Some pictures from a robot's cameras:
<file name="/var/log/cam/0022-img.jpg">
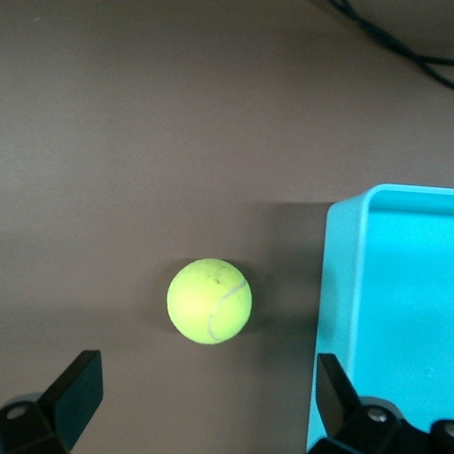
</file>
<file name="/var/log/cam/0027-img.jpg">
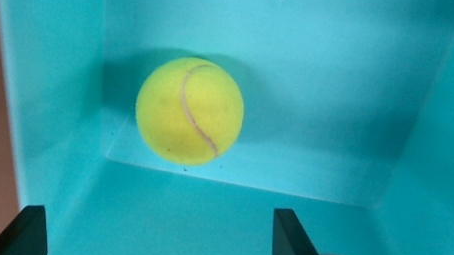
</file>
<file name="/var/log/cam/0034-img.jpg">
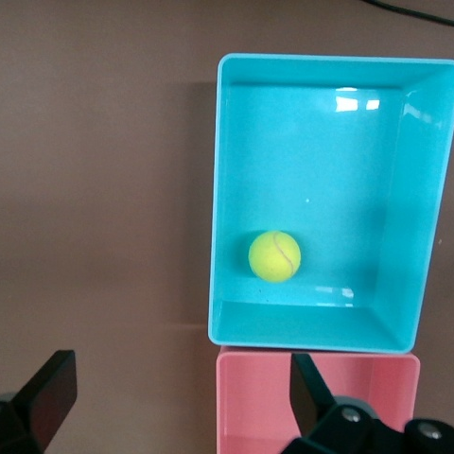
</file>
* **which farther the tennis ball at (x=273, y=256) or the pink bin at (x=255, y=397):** pink bin
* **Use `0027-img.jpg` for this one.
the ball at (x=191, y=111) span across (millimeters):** 60
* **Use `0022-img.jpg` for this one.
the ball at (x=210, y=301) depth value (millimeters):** 261
